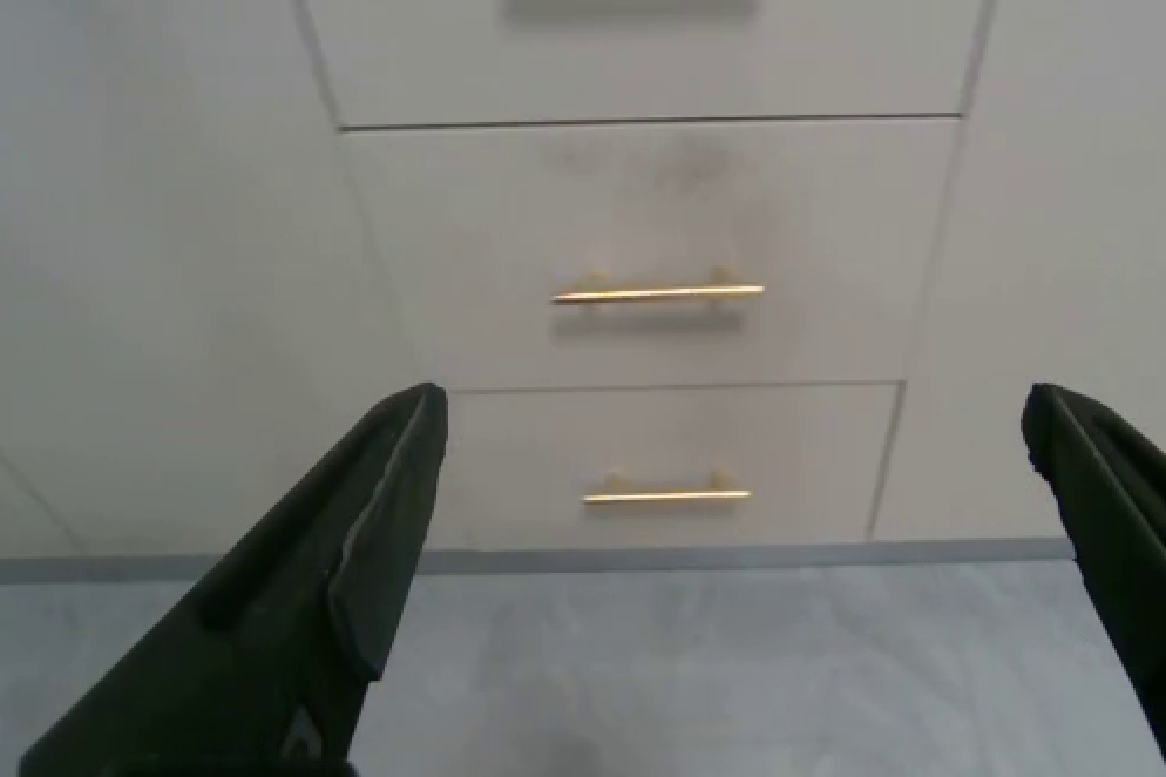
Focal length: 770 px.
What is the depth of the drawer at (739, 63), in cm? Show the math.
Physical span: about 39.8 cm
Opposite edges: (324, 63), (967, 63)
Apparent span = 967 - 324 = 643 px
Distance = focal length * physical span / apparent span = 770 * 39.8 / 643 = 47.7 cm
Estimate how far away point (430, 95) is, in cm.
48.0
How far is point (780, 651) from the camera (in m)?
0.767
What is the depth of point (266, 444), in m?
0.695
